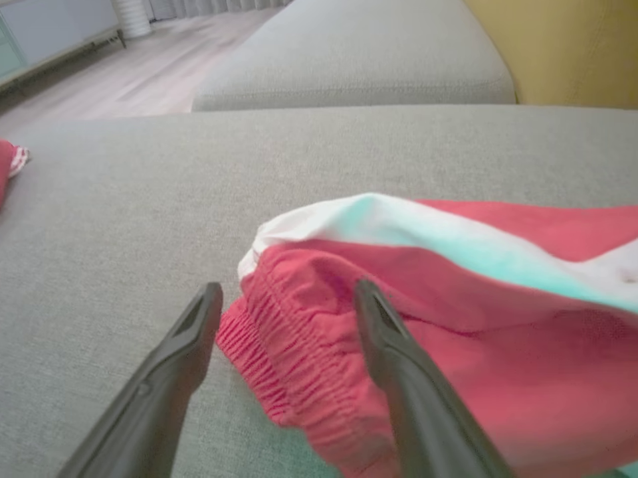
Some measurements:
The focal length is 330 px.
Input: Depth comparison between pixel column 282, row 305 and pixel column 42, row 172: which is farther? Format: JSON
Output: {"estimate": "pixel column 42, row 172"}
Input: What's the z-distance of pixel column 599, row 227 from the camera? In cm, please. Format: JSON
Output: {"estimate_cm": 15.9}
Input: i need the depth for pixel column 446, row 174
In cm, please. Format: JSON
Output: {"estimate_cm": 24.9}
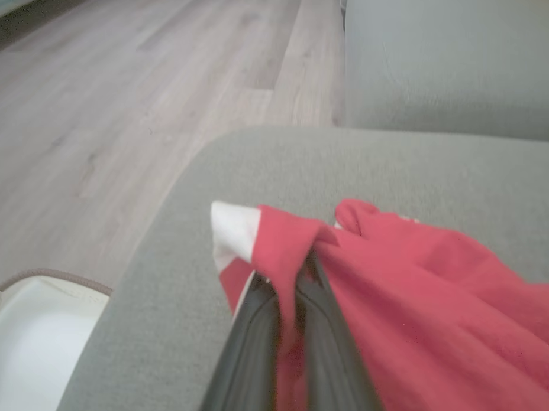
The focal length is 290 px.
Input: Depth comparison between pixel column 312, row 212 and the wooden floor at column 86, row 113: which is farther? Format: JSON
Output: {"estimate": "wooden floor at column 86, row 113"}
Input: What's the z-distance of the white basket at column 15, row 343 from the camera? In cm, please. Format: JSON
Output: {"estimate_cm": 45.1}
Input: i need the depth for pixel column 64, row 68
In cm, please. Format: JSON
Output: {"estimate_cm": 134.3}
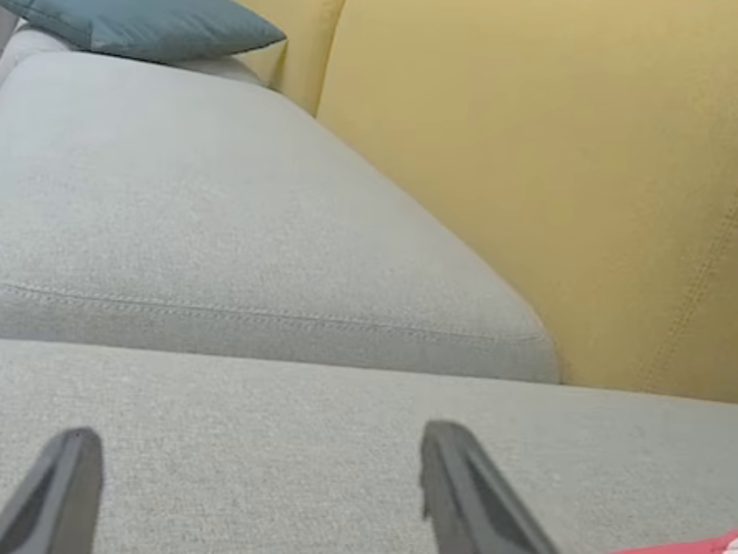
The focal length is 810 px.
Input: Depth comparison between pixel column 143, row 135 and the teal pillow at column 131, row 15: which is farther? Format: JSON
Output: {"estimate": "teal pillow at column 131, row 15"}
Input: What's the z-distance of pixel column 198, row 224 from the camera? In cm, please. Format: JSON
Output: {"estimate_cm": 71.6}
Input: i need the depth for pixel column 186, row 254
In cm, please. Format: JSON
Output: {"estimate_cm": 67.0}
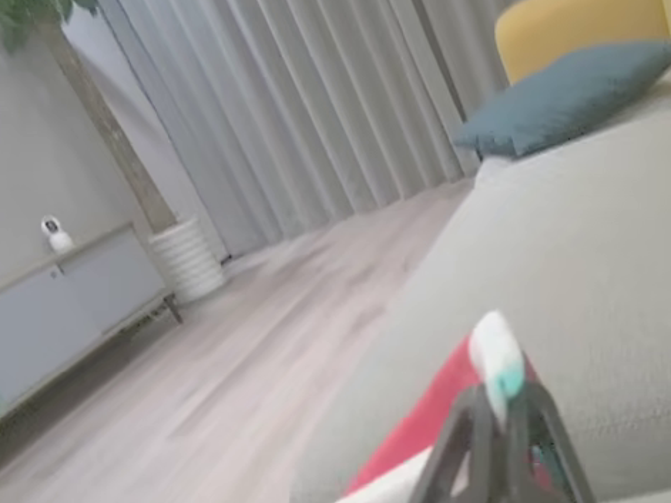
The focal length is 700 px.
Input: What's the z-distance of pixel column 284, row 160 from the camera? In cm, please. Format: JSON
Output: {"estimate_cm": 418.1}
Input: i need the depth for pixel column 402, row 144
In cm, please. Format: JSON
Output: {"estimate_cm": 389.2}
